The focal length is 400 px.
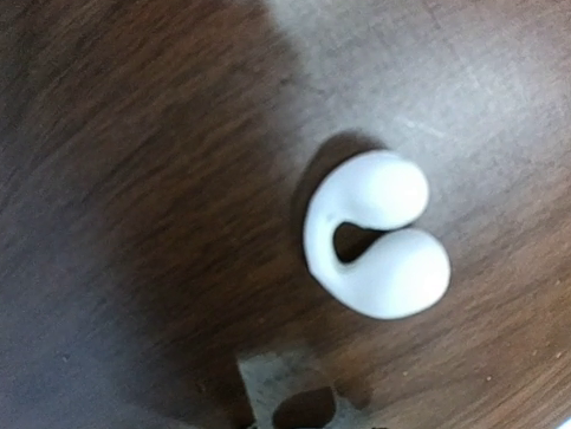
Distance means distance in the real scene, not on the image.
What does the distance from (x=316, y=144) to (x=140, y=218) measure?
0.031 m

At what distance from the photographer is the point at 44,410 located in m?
0.077

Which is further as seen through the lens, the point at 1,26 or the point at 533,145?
the point at 533,145

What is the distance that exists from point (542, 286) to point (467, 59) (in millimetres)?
60

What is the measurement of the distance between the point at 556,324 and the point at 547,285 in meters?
0.018

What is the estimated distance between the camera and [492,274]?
0.261 feet

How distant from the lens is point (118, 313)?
0.070m

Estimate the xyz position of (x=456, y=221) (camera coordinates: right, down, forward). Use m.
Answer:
(0.033, 0.001, 0.073)

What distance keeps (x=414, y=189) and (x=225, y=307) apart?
0.040 meters

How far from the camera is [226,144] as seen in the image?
0.061 metres

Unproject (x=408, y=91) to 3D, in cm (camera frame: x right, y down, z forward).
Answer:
(2.0, -2.0, 6.1)

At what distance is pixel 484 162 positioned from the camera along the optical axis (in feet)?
0.224

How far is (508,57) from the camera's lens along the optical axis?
0.061 m

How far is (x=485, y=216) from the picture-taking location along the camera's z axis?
0.240 feet

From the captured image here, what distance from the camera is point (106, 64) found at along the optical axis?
0.173 ft

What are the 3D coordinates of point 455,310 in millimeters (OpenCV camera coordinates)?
(38, 21, 82)

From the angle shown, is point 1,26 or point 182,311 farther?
point 182,311

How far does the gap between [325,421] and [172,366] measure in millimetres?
42

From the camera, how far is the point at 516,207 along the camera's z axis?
74 millimetres

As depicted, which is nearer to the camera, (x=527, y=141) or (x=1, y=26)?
(x=1, y=26)

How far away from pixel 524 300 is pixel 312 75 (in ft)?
0.244
